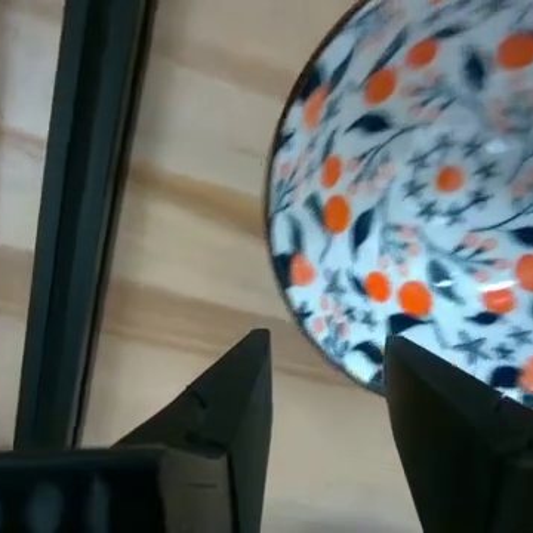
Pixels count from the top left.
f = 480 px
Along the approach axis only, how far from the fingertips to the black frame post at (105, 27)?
About 70 mm
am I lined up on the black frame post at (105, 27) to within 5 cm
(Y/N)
N
